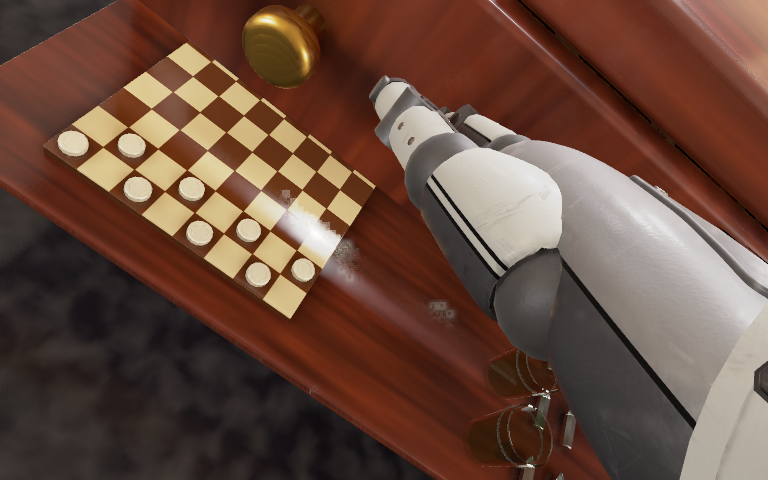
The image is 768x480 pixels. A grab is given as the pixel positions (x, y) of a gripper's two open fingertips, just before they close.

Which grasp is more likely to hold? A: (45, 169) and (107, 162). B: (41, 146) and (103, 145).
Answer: B

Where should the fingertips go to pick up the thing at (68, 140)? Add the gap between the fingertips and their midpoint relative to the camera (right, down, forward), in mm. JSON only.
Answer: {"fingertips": [[44, 142], [100, 148]], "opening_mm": 51, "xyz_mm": [-334, -102, 541]}

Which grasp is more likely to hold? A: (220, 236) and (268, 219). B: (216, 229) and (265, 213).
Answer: A

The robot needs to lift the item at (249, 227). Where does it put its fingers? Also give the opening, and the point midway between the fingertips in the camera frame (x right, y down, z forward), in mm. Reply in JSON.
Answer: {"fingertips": [[229, 220], [266, 243]], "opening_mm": 50, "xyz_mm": [-162, -9, 599]}

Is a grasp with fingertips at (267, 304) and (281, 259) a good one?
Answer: No

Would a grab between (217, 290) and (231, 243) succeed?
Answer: No

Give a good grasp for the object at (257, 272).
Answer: [[239, 263], [273, 289]]

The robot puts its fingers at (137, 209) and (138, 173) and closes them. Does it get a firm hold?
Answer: Yes

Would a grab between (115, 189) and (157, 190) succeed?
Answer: Yes

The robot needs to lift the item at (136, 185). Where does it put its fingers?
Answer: [[112, 185], [161, 196]]

